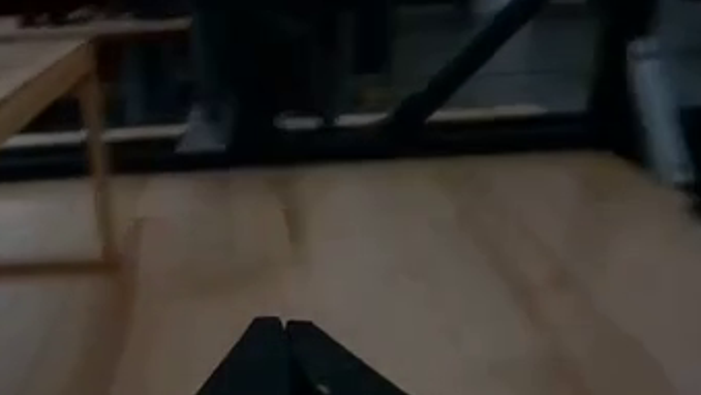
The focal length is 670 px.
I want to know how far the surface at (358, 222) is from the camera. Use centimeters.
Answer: 57.0cm.
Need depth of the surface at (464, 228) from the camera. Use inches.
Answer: 22.0in.
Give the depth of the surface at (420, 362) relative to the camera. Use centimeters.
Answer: 38.4cm.
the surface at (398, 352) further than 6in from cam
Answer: Yes.
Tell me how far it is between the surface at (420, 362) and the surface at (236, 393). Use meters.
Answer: 0.321m.
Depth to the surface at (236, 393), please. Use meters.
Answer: 0.076m.
